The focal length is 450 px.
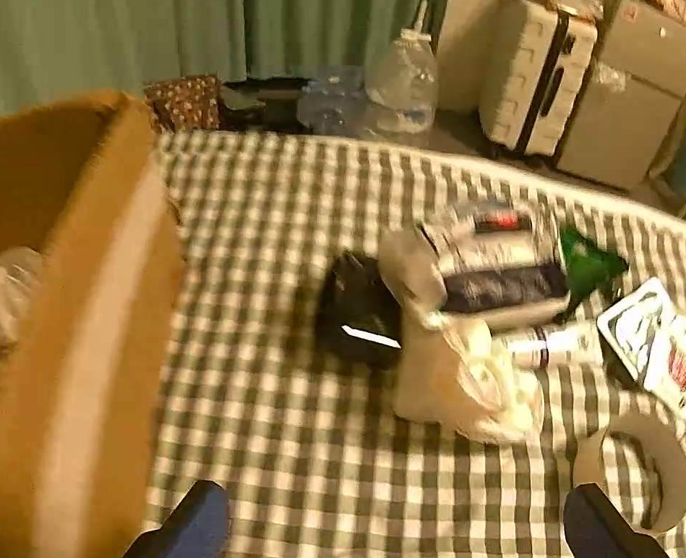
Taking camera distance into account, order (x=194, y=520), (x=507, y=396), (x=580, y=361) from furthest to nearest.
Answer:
(x=580, y=361) → (x=507, y=396) → (x=194, y=520)

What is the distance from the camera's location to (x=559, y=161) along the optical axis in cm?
155.2

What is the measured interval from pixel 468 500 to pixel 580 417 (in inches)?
3.98

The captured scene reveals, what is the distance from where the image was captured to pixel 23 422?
11.7 cm

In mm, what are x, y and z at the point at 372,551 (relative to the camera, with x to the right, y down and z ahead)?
(13, 144, 205)

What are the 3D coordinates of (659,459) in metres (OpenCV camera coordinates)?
(0.221, 0.118, 0.234)

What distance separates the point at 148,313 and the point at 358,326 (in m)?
0.128

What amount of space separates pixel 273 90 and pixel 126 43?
89.9 cm

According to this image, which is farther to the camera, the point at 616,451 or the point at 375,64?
the point at 375,64

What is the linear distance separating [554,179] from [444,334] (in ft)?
5.215

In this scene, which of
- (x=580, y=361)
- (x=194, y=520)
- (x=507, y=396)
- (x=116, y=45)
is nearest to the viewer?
(x=194, y=520)

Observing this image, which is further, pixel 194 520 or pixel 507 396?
pixel 507 396

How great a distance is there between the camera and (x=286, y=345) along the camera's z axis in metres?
0.289

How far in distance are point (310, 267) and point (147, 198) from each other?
13.3 centimetres

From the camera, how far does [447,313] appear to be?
241 mm

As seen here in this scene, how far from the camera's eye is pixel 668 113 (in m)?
1.275

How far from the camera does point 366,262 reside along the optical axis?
0.914ft

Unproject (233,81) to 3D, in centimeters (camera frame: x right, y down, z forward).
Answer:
(-52.1, -93.7, 190.5)

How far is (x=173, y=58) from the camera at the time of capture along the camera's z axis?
4.804ft

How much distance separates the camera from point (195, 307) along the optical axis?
1.009 feet

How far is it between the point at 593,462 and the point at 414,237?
177 millimetres

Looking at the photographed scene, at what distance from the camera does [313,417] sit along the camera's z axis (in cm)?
25.7

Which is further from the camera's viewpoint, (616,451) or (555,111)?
(555,111)
